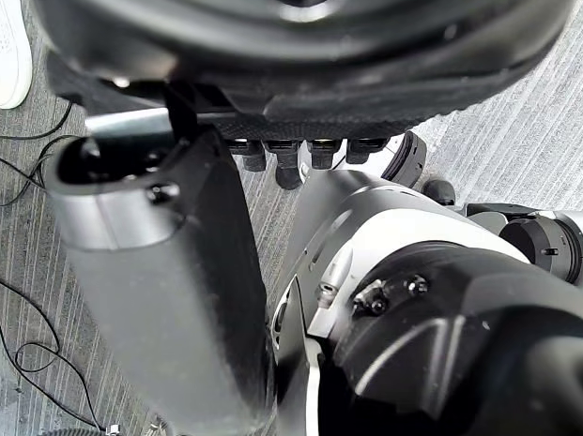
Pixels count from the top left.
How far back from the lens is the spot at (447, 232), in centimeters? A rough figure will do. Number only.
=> 12
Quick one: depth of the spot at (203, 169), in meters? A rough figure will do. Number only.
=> 0.05
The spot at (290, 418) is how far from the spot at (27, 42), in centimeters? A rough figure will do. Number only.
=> 84
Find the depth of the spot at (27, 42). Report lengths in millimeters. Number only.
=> 582
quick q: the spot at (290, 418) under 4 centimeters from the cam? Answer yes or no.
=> no
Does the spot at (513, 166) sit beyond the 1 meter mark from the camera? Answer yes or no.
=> no
